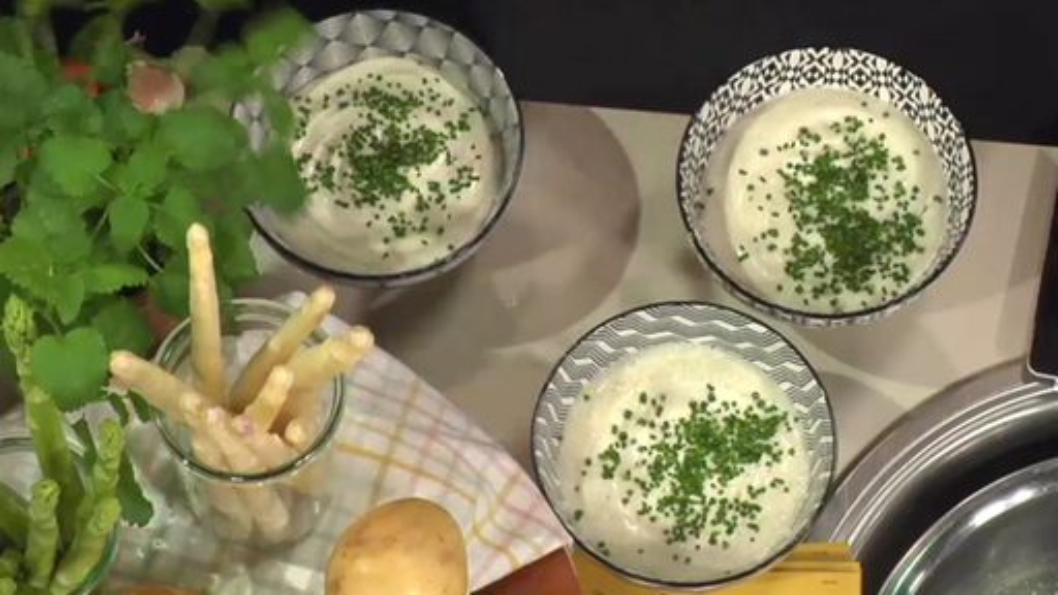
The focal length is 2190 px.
Distance from camera: which is greater, the patterned bowl rim at (x=804, y=312) or the glass jar at (x=271, y=488)? -> the patterned bowl rim
Teleop here, how wide is the green leaf at (x=201, y=137) so I can set the jaws? (Unit: cm) -> ~4.1 cm
I'm trying to tell which is farther from the camera, the creamy white espuma at (x=682, y=465) or the green leaf at (x=201, y=137). -> the creamy white espuma
Could you tell me the width of the glass jar at (x=271, y=488)? (Unit: cm) -> ~8.3 cm
For a two-finger grasp, how wide is the patterned bowl rim at (x=804, y=312)? (Unit: cm) -> ~15.8 cm
For my lab report, what is the width of the white asparagus spear at (x=205, y=319)? (Unit: cm) -> ~1.3 cm
Teleop here, how wide is the creamy white espuma at (x=682, y=465) so I can set the jaws? (Unit: cm) -> ~13.8 cm
